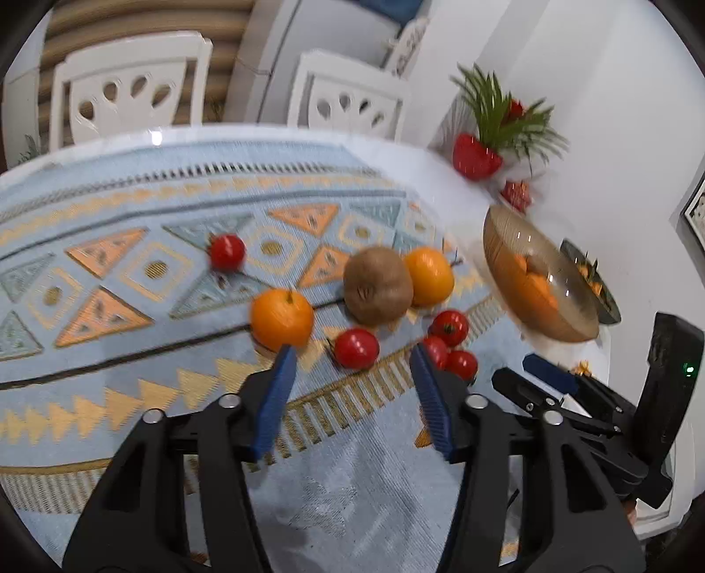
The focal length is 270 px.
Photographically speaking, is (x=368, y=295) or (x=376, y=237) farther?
(x=376, y=237)

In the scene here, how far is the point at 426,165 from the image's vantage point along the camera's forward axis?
0.618 meters

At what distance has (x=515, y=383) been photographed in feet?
0.491

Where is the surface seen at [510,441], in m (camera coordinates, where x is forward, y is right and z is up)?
(0.060, 0.046, -0.047)

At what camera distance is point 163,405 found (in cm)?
11.7

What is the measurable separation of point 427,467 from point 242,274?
0.197m

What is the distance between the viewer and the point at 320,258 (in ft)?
0.787

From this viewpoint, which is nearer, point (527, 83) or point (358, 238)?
point (358, 238)

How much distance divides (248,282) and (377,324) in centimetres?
10.4

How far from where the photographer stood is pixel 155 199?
20.0 cm

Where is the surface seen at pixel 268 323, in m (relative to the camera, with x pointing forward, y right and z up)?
(0.152, -0.049, -0.024)

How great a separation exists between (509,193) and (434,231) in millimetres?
480

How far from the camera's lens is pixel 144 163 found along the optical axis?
23.8 centimetres

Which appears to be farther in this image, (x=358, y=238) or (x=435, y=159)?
(x=435, y=159)

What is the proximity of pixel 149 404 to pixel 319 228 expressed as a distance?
211 millimetres

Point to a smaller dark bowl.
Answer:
[610, 303]

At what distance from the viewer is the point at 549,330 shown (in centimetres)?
27.0

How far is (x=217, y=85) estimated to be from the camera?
43.73 inches
